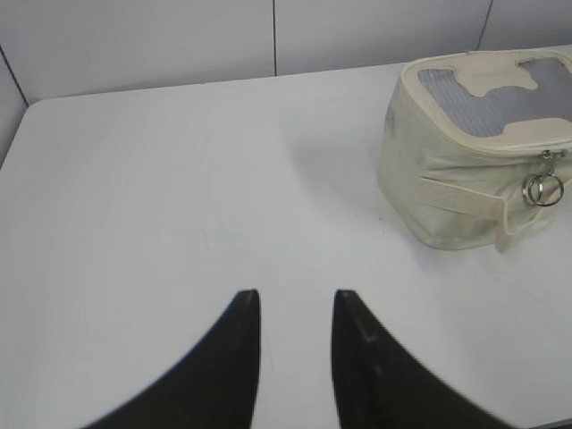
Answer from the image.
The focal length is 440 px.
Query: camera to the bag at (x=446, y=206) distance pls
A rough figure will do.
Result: That's 43 cm.
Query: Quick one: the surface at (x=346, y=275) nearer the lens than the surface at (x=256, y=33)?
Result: Yes
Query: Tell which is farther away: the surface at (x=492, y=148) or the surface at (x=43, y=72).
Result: I think the surface at (x=43, y=72).
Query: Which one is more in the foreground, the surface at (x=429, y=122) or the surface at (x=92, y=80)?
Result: I'd say the surface at (x=429, y=122).
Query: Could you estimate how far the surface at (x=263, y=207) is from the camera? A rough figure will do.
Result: About 50 cm from the camera.
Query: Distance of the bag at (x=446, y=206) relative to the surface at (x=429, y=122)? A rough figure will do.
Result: Estimated: 9 cm.
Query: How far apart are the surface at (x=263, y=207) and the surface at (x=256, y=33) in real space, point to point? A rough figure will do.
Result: Straight line: 33 cm.
